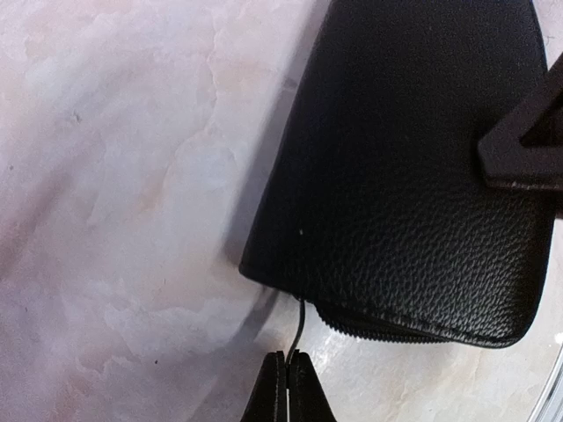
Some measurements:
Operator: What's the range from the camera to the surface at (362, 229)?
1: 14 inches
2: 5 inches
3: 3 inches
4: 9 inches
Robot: 3: 3 inches
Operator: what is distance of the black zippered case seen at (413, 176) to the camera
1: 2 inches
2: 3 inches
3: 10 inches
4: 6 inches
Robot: 2: 3 inches
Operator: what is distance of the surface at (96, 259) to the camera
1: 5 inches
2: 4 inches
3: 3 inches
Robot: 2: 4 inches
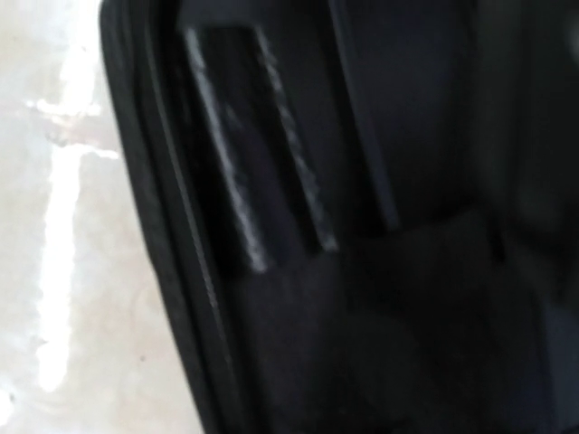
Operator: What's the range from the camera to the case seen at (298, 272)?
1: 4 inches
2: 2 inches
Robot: 1: 4 inches
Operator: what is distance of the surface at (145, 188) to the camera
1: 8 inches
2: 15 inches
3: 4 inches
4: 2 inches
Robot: 3: 4 inches
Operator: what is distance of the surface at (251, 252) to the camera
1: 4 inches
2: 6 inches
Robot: 1: 4 inches
